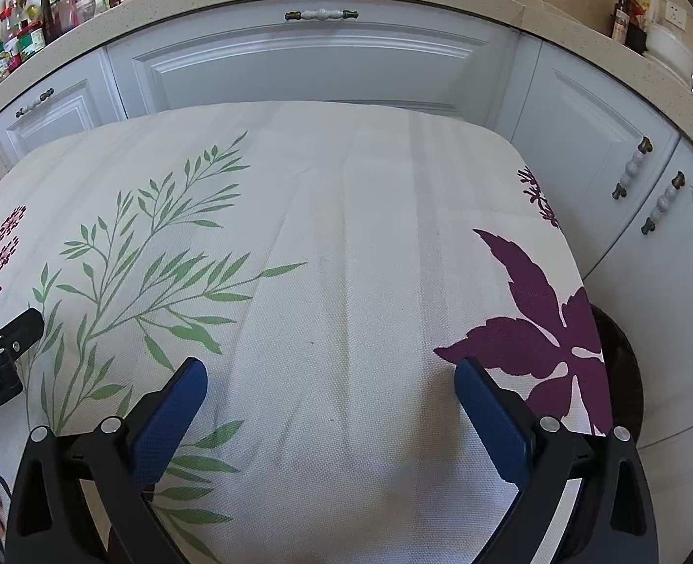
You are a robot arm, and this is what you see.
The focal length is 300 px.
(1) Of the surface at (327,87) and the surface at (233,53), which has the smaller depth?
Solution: The surface at (233,53)
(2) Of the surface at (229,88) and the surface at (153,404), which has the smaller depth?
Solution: The surface at (153,404)
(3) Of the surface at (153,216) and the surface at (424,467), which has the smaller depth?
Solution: The surface at (424,467)
